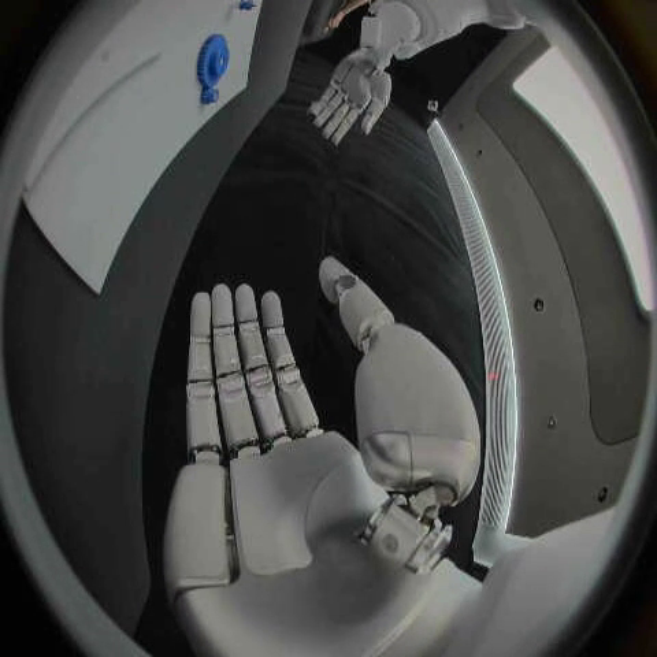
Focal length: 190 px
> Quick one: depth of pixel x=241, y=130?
30.9 cm.
